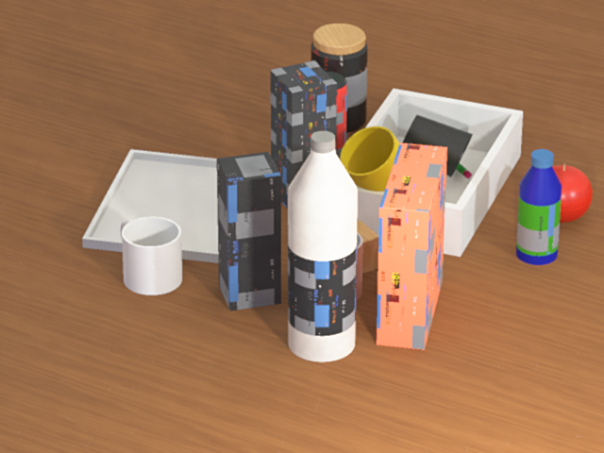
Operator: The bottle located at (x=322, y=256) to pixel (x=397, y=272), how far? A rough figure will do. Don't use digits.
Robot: Eleven centimetres.
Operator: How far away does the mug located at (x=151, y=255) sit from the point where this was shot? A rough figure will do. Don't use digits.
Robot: Three hundred forty-four centimetres.
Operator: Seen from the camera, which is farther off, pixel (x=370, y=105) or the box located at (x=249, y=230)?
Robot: Pixel (x=370, y=105).
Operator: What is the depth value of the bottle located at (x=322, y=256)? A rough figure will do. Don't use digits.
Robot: Three hundred twenty-six centimetres.
